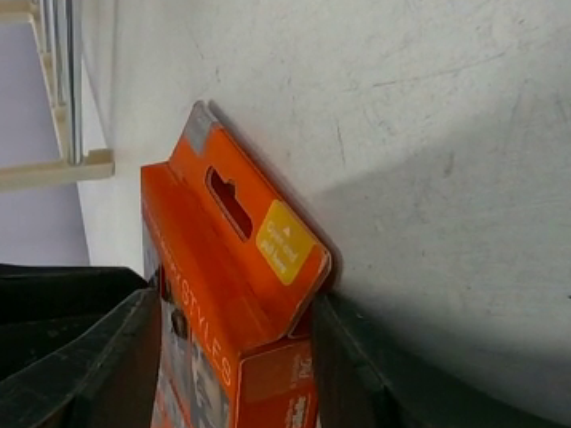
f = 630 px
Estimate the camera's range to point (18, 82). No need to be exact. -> 72 cm.
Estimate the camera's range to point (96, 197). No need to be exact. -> 54 cm.
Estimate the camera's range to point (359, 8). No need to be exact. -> 12 cm.
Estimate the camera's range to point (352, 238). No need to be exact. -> 14 cm.
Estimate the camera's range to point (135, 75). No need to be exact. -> 32 cm.
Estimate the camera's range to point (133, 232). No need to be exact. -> 40 cm.
